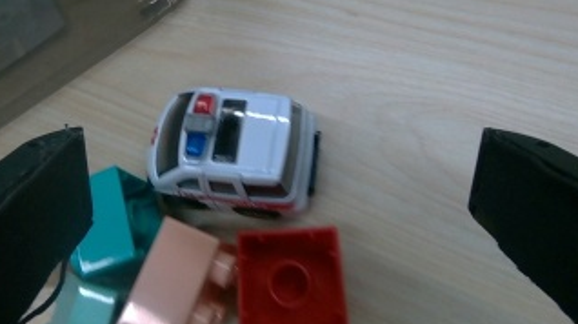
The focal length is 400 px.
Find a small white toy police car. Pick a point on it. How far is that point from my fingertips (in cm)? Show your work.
Where the fingertips would meet: at (275, 135), depth: about 11.2 cm
Small white toy police car: at (235, 139), depth: about 12.2 cm
Ahead = object depth - fingertip depth = 12.2 - 11.2 = 1.0 cm
Right of the fingertips: about -1.2 cm
Down from the fingertips: about 0.2 cm
Total distance = sqrt(ahead^2 + right^2 + down^2) = sqrt(1.0^2 + (-1.2)^2 + 0.2^2) = 1.6 cm
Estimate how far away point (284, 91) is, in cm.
16.8
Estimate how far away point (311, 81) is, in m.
0.168
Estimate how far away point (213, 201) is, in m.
0.137
